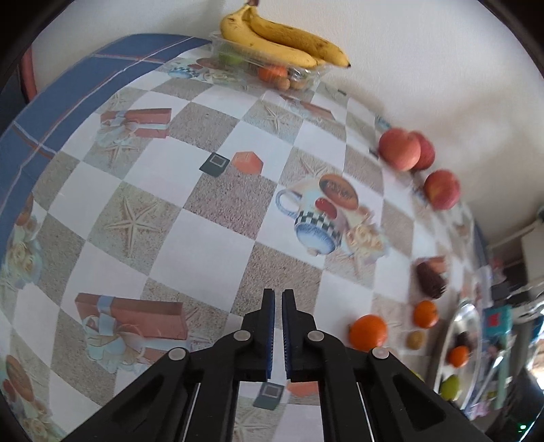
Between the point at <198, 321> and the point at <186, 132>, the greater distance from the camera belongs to the point at <186, 132>.
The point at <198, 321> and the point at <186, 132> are 0.172 metres apart.
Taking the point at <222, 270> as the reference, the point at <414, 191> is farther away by 0.142 metres.
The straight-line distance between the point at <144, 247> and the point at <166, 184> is 0.056 metres.
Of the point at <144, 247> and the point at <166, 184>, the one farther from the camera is the point at <166, 184>.
